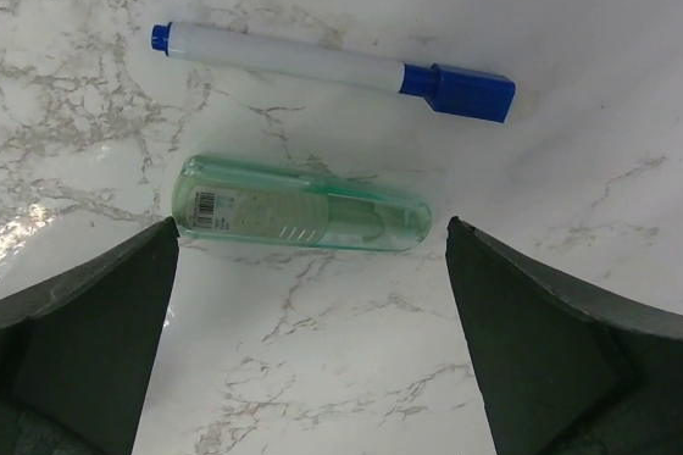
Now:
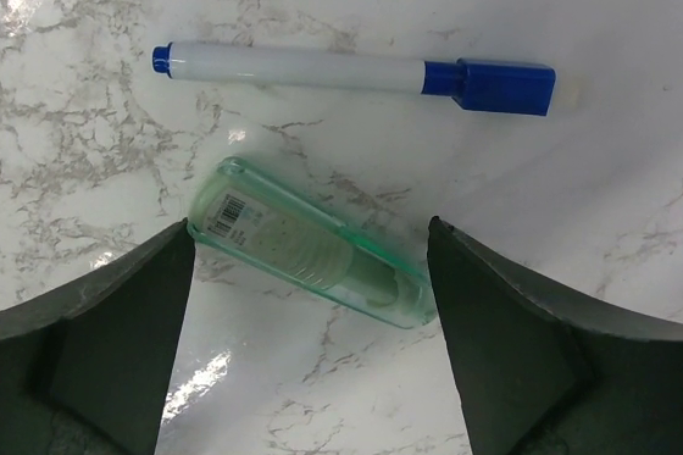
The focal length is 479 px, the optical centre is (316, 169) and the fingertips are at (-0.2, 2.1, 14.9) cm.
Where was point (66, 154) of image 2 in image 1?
[53, 118]
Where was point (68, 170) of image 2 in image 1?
[54, 133]
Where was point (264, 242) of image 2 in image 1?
[245, 220]
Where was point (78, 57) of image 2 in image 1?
[74, 26]
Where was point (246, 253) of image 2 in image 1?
[233, 233]
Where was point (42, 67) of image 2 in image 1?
[35, 31]
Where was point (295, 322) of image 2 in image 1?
[260, 288]
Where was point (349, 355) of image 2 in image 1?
[307, 319]
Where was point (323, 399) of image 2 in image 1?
[279, 357]
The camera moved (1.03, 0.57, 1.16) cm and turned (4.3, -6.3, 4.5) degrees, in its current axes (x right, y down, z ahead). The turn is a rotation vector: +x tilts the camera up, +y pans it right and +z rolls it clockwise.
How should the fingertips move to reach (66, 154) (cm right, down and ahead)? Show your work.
Same point in image 1: (53, 118)
Lens distortion: small
With the camera's turn undone = (53, 118) rotated by (-4.3, 6.3, -4.5) degrees = (117, 173)
Parallax in x = 117 − 66 = 51 px
Pixels from centre = 117 − 316 = -199 px
Depth = (focal length × move right − pixels from centre × move ahead) / parallax = (479 × 1.03 − (-199) × 1.16) / 51 = (493.37 − (-230.84)) / 51 = 724.21 / 51 = 14.2 cm
Right of the camera = (x − centre x) × depth / focal length = (66 − 316) × 14.2 / 479 = -7.4 cm
Down from the camera = (y − centre y) × depth / focal length = (154 − 169) × 14.2 / 479 = -0.4 cm
From the fingertips = (right, down, depth) − fingertips = (-7.4, -0.4, 14.2) − (-0.2, 2.1, 14.9) = (-7.2, -2.5, -0.7) cm
Is that point where the fingertips would close? no
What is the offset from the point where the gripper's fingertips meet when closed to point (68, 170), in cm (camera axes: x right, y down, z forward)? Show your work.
Same point in image 1: (54, 133)
Lens distortion: small
With the camera's turn undone = (54, 133) rotated by (-4.3, 6.3, -4.5) degrees = (119, 188)
Parallax in x = 119 − 68 = 51 px
Pixels from centre = 119 − 316 = -197 px
Depth = (focal length × move right − pixels from centre × move ahead) / parallax = (479 × 1.03 − (-197) × 1.16) / 51 = (493.37 − (-228.52)) / 51 = 721.89 / 51 = 14.2 cm
Right of the camera = (x − centre x) × depth / focal length = (68 − 316) × 14.2 / 479 = -7.4 cm
Down from the camera = (y − centre y) × depth / focal length = (170 − 169) × 14.2 / 479 = 0.0 cm
From the fingertips = (right, down, depth) − fingertips = (-7.4, 0.0, 14.2) − (-0.2, 2.1, 14.9) = (-7.2, -2.1, -0.7) cm
Is that point where the fingertips would close? no
